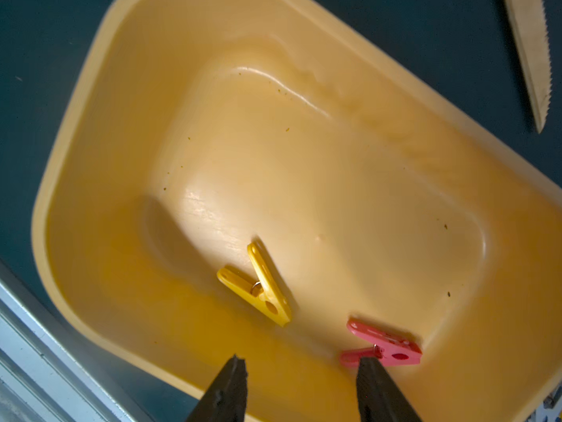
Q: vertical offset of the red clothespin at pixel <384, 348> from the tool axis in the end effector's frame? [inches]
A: 2.7 down
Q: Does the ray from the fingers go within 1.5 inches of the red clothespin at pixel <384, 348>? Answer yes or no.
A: no
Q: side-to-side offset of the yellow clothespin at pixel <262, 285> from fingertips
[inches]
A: 1.0 to the left
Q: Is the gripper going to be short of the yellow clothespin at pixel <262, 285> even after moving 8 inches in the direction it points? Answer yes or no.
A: no
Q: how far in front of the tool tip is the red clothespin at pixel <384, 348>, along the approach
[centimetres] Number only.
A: 7.3
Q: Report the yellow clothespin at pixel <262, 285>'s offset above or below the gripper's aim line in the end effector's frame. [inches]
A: 1.0 down
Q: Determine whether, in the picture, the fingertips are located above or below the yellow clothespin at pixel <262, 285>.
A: below
